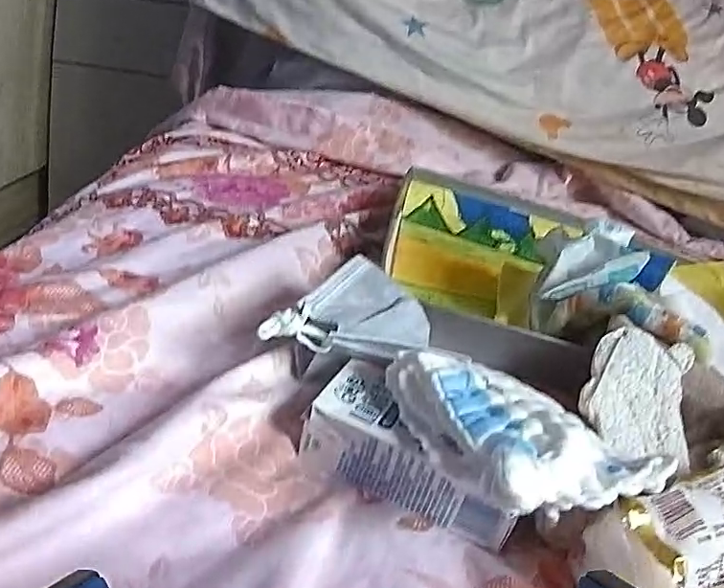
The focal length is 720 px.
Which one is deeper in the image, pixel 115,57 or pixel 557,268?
pixel 115,57
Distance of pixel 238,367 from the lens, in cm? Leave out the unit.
36.7
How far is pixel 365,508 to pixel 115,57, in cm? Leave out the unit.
106.2
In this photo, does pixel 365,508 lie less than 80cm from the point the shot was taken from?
yes
